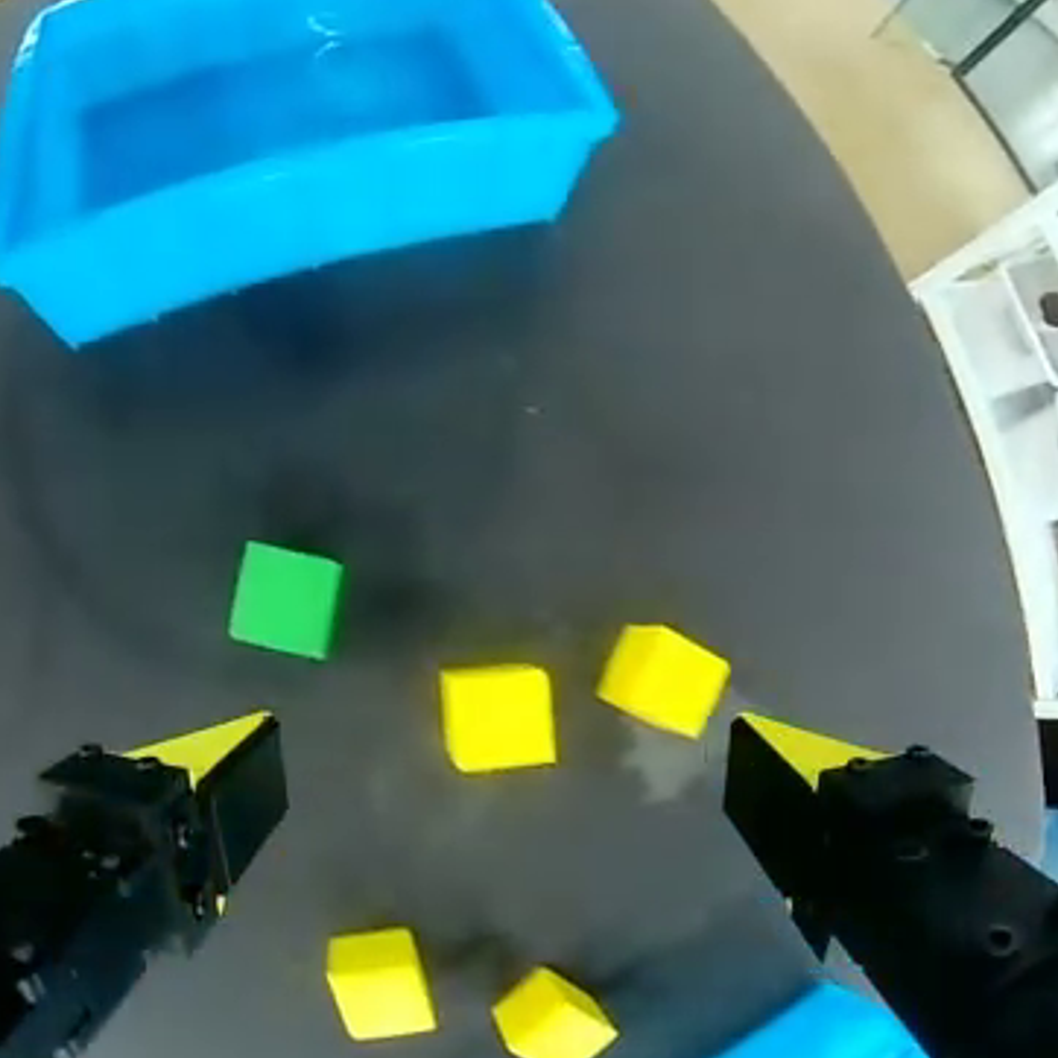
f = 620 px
Query: If a plate must go to the left of both the yellow cube at <501, 720> and the green cube at <290, 594> in the image, which one must it go beside, the yellow cube at <501, 720> or the green cube at <290, 594>?
Result: the green cube
Query: Sorting detections by x descending, would the green cube at <290, 594> come before or after an object sitting exactly at the image centre?
Result: after
